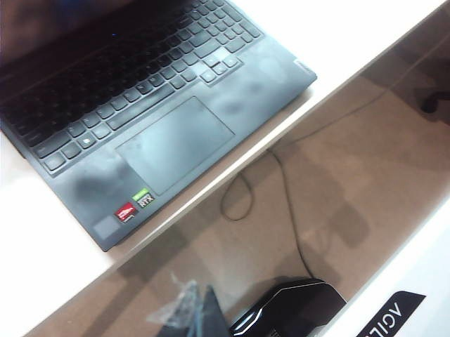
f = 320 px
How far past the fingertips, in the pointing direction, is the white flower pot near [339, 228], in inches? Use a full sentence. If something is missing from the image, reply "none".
none

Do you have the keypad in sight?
yep

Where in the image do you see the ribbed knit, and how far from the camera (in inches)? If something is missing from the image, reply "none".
none

